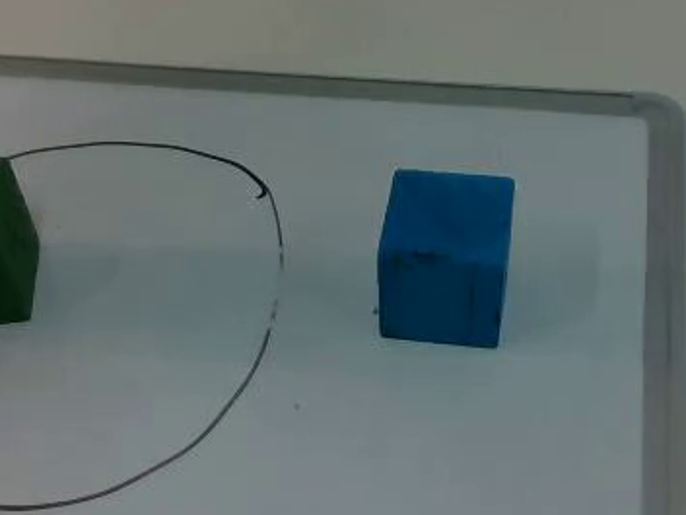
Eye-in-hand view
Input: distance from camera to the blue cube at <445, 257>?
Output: Roughly 17.3 in from the viewpoint.
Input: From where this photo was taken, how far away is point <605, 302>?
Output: It's about 19.2 in away.
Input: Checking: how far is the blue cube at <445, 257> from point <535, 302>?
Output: The distance is about 2.6 in.
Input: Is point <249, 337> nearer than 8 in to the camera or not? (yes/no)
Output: no
